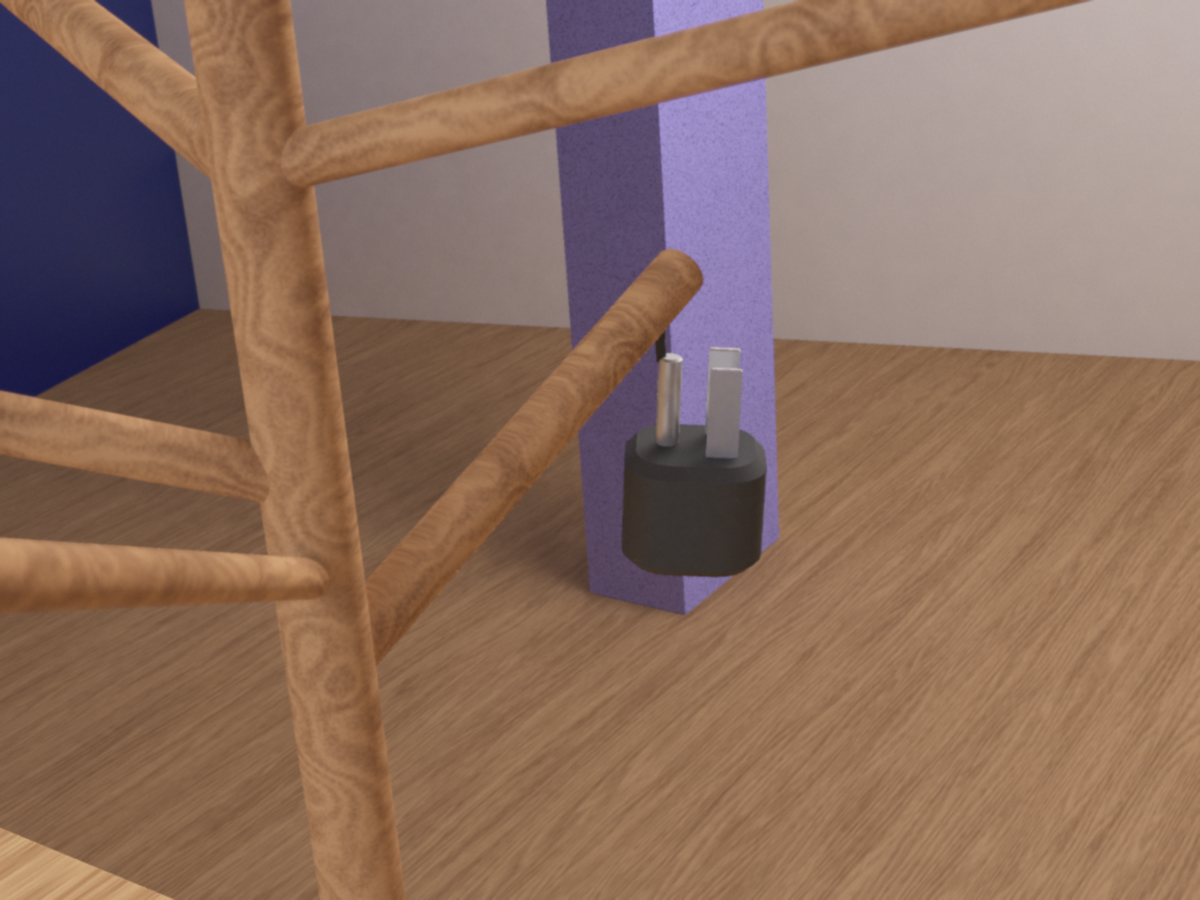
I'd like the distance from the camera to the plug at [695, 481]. 1.1 feet
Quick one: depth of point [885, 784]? 6.9 feet
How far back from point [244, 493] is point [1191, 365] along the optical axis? 10.3 feet
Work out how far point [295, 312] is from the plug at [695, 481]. 0.4 feet
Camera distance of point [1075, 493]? 9.4 feet
